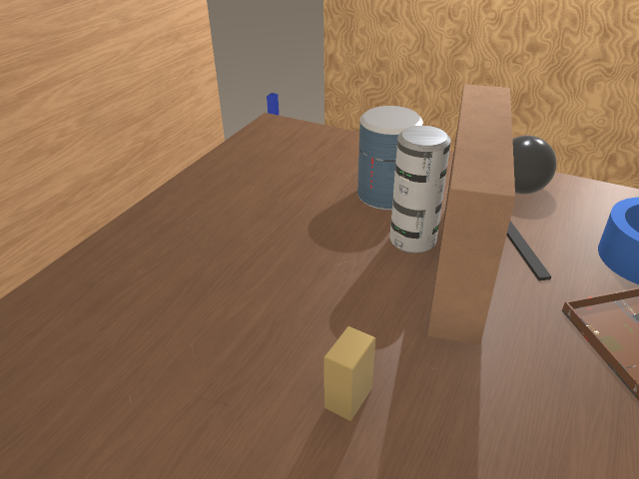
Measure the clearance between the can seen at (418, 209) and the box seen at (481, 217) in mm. 5
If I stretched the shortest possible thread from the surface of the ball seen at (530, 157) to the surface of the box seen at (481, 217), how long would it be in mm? 43
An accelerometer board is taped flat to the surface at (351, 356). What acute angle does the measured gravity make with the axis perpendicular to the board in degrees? 0
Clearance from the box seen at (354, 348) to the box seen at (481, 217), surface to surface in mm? 82
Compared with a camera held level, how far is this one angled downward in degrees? 37
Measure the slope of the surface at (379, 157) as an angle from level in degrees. 90
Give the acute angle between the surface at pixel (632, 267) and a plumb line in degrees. 0
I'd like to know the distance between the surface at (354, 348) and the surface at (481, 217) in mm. 141
